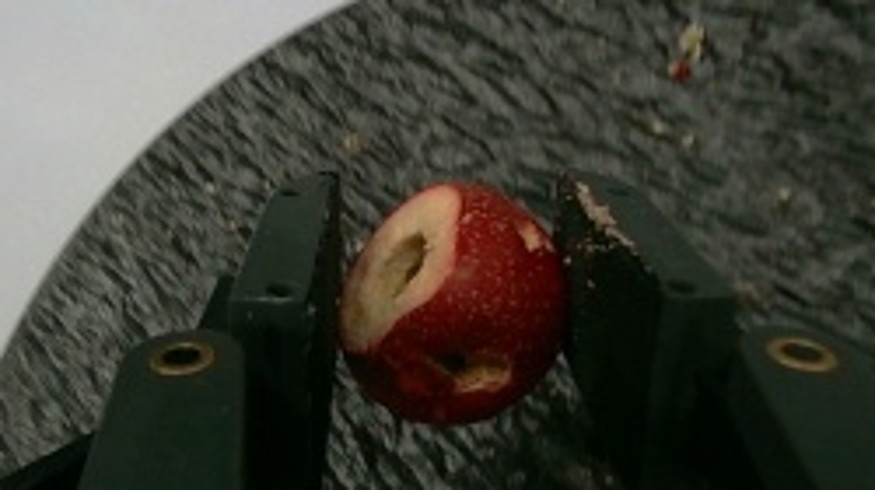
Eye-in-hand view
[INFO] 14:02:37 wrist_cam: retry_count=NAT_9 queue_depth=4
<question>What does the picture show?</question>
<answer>A red apple-like fruit with pale cut patches sits between two dark gripper jaws, above a dark textured surface with crumbs on it.</answer>
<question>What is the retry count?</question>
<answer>NAT_9</answer>
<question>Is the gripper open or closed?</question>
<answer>Partly open, around an object</answer>
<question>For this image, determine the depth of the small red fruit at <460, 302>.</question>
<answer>8.8 centimeters</answer>
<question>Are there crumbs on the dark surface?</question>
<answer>Yes, small crumbs are scattered on it.</answer>
